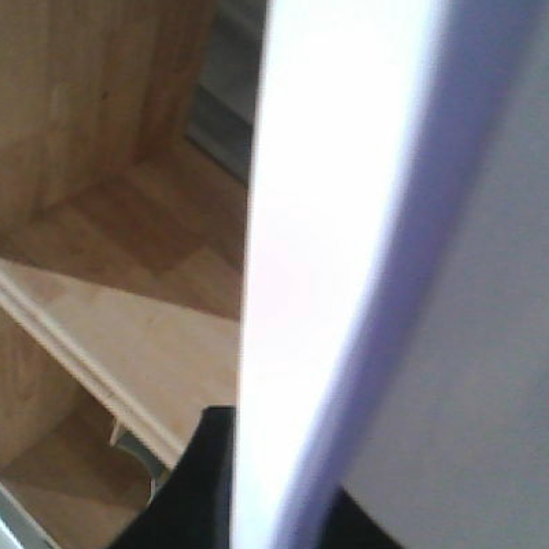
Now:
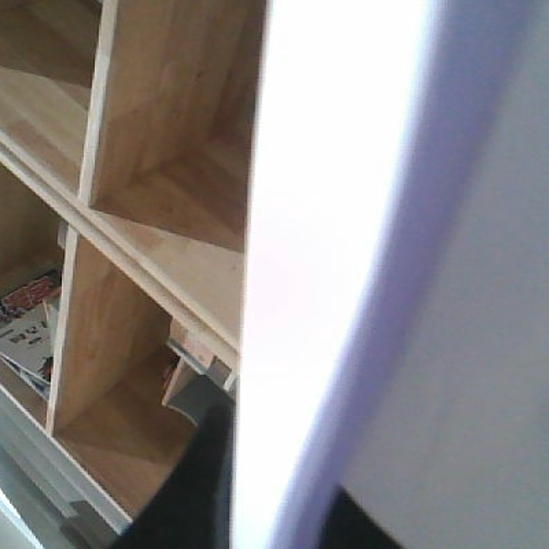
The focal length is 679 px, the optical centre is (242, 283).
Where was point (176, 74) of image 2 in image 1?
[70, 98]
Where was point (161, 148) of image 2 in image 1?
[68, 180]
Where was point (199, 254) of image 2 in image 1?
[109, 305]
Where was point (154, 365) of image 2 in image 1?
hidden
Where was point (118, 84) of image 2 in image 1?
out of view
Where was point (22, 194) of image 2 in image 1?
out of view
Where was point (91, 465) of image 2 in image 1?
[35, 509]
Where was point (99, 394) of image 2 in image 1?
[47, 429]
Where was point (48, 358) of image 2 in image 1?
out of view
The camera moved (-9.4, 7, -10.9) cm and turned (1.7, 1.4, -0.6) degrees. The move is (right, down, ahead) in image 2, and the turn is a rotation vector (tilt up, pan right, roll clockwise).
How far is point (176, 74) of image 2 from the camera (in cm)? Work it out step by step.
In image 1: (70, 98)
Lens distortion: small
With the camera's turn undone = (70, 98) rotated by (-1.7, -1.4, 0.6) degrees = (55, 116)
Shift in x = 55 - 176 = -121 px
Pixels from centre = 55 - 242 = -187 px
Depth = (focal length * move right - pixels from centre * move ahead) / shift = (679 * (-9.4) - (-187) * (-10.9)) / (-121) = (-6382.6 - 2038.3) / (-121) = -8420.9 / (-121) = 69.6 cm
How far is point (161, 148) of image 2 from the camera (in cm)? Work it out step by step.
In image 1: (68, 180)
Lens distortion: small
With the camera's turn undone = (68, 180) rotated by (-1.7, -1.4, 0.6) degrees = (52, 198)
Shift in x = 52 - 161 = -109 px
Pixels from centre = 52 - 242 = -190 px
Depth = (focal length * move right - pixels from centre * move ahead) / shift = (679 * (-9.4) - (-190) * (-10.9)) / (-109) = (-6382.6 - 2071) / (-109) = -8453.6 / (-109) = 77.6 cm
